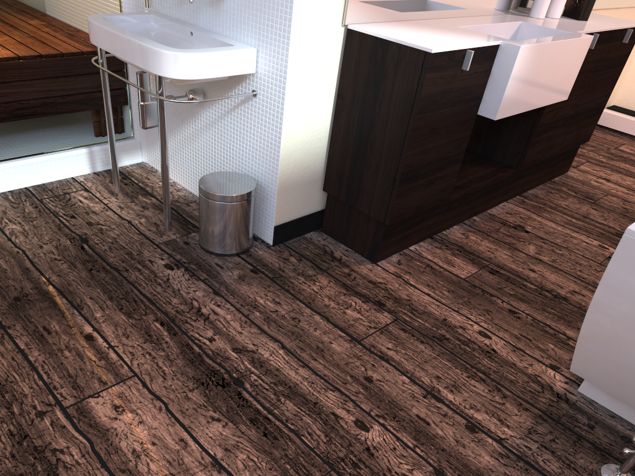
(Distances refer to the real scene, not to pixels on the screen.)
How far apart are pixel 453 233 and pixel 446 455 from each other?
125 cm

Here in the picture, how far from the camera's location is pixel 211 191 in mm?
2010

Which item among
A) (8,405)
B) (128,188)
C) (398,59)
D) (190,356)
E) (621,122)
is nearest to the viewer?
(8,405)

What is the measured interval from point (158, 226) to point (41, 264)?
0.48 m

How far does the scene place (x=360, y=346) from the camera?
1.82 meters

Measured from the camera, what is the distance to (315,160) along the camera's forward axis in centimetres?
219

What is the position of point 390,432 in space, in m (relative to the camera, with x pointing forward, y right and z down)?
(1.55, 0.21, 0.49)

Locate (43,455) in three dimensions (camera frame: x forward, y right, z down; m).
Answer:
(1.37, -0.68, 0.49)

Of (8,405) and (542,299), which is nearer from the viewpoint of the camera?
(8,405)

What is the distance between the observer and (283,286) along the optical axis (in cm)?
205

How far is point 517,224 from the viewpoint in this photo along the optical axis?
8.83ft

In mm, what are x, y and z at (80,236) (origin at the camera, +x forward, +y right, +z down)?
(2184, -943, -94)

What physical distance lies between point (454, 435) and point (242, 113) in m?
1.37

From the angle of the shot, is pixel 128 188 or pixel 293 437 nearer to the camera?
pixel 293 437

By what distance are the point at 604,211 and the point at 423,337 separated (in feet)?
5.42

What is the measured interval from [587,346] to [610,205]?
5.79 feet

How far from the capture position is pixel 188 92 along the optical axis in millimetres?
2189

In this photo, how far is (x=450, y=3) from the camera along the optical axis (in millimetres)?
2251

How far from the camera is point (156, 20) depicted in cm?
220

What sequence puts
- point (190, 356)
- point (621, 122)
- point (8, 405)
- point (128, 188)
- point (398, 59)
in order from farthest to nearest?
point (621, 122), point (128, 188), point (398, 59), point (190, 356), point (8, 405)

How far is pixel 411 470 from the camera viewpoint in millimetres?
1454

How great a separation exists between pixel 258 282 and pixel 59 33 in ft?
4.41

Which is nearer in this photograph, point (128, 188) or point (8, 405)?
point (8, 405)
